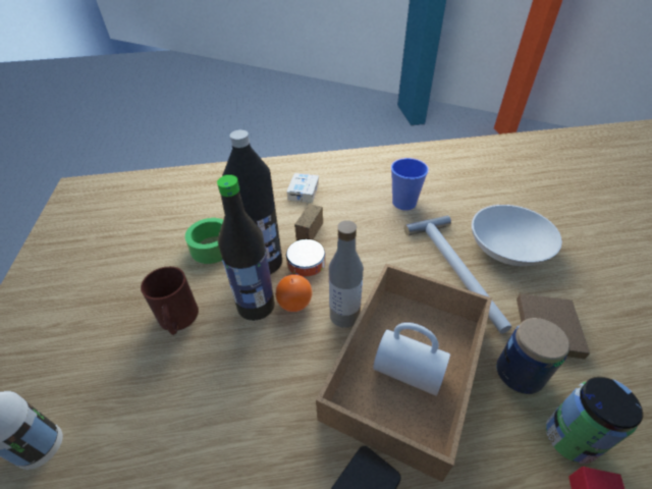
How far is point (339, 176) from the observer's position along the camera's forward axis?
1.10 m

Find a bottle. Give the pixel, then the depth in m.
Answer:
[345, 277], 0.646 m

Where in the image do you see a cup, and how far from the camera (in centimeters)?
(406, 185), 92.8 centimeters

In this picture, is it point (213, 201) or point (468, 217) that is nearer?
point (468, 217)

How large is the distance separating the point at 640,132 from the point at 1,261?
285.1 cm

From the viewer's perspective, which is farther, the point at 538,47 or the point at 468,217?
the point at 538,47

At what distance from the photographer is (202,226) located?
35.51 inches

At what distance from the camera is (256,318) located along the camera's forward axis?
756 mm

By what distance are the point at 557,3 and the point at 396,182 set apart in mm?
2120

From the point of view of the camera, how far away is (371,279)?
2.722 ft

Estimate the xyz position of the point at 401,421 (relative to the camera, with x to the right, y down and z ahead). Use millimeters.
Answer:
(120, 278, 616)

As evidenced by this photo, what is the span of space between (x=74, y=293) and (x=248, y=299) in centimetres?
39.6

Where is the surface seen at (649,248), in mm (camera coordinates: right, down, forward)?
(729, 8, 882)

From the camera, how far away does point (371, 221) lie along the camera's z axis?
0.96 m

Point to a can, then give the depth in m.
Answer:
(306,258), 0.829 m

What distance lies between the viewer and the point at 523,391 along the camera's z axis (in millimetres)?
637

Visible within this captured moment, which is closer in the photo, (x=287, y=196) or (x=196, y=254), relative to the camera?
(x=196, y=254)

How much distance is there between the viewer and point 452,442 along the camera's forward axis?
52.8 cm

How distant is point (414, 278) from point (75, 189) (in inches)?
37.23

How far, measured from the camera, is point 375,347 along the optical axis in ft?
2.33

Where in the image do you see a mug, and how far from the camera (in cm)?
(173, 304), 69.7 cm
